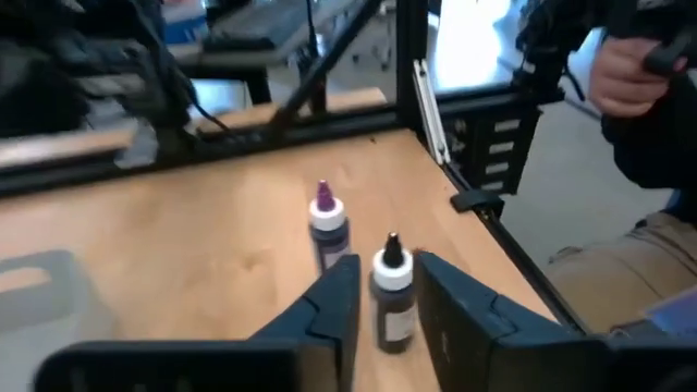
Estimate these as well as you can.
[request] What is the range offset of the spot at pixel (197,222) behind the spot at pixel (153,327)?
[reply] 10.5 cm
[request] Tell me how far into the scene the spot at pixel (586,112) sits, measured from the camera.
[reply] 203.0 cm
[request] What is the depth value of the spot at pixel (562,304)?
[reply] 30.1 cm
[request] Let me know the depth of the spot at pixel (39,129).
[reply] 24.9 cm
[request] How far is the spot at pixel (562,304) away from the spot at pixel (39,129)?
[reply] 43.0 cm
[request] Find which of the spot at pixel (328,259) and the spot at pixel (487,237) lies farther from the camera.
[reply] the spot at pixel (487,237)
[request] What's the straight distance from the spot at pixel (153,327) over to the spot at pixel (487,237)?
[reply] 33.2 cm
